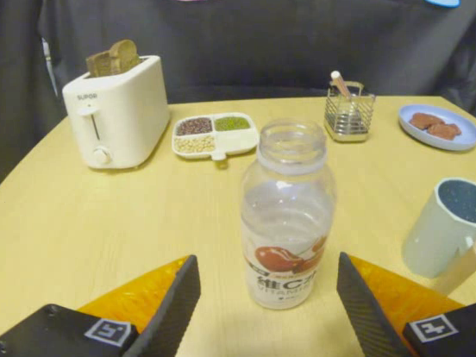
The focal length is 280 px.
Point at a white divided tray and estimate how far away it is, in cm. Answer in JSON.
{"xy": [231, 141], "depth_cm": 46.5}
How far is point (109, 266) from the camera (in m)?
0.243
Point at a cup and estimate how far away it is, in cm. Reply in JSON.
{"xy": [461, 210], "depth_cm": 26.2}
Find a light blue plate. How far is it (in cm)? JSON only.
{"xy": [461, 143], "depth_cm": 48.0}
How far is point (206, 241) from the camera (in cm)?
29.5
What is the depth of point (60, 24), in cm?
53.3
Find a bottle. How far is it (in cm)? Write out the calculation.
Location: (289, 189)
Opposite edges: (241, 214), (333, 214)
Size in the image = 333 - 241 = 92 px
Real size: about 5.2 cm
Distance from the camera = focal length * real size / size in the image = 280 * 5.2 / 92 = 15.8 cm
